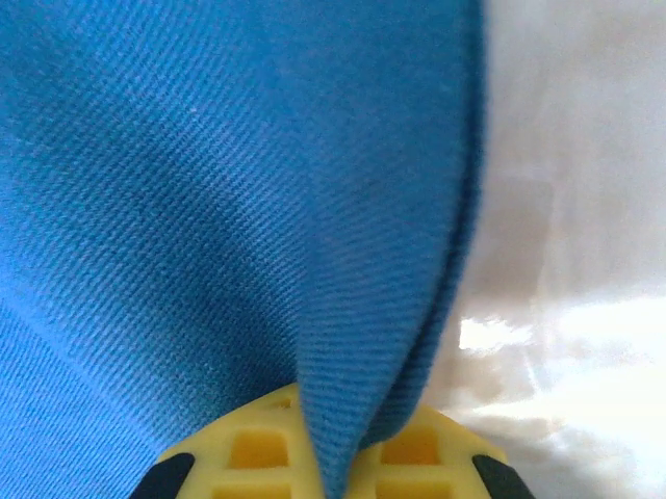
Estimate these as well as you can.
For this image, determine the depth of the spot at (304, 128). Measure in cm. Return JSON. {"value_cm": 7.2}
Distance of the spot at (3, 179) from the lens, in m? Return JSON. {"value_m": 0.073}
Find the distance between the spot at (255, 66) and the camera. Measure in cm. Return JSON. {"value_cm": 7.1}
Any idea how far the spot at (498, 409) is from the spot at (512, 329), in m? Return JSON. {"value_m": 0.021}
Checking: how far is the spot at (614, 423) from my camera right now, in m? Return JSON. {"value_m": 0.084}
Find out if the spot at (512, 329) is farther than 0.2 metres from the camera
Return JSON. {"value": false}
